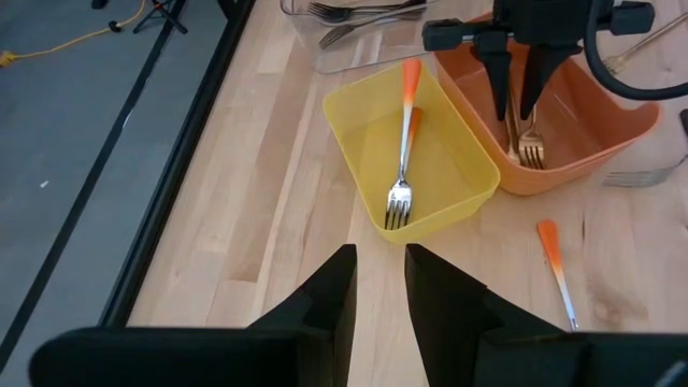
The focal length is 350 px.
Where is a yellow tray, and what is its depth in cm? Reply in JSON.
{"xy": [355, 119], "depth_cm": 44.1}
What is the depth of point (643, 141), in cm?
37.4
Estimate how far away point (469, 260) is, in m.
0.356
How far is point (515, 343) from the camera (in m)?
0.049
